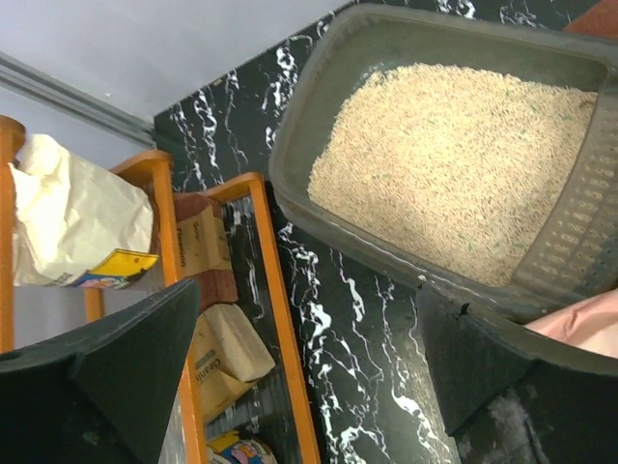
[request] Estimate the real-world distance between point (3, 221) and point (564, 208). (Unit: centimeters) Answer in a sentence.
[reply] The actual distance between point (3, 221) and point (564, 208) is close to 45.3 cm.
[request] What's the range from the camera to point (3, 221)? (Unit: centimeters) Answer in a sentence.
[reply] The distance from the camera to point (3, 221) is 29.1 cm.
[request] Is it point (536, 144) or point (564, 208) that's closer to the camera? Answer in a sentence.
[reply] Comparing point (536, 144) with point (564, 208), the nearer to the camera is point (564, 208).
[request] Point (568, 448) closer than point (42, 218)?
[reply] yes
[request] What's the z-distance of point (42, 140) from the camera? (Unit: centimeters) Answer in a sentence.
[reply] In this image, the depth of point (42, 140) is roughly 32.9 cm.
[request] From point (575, 154), how far is point (568, 448)? (Unit: centimeters) Answer in a sentence.
[reply] The Euclidean distance from point (575, 154) to point (568, 448) measures 38.1 cm.
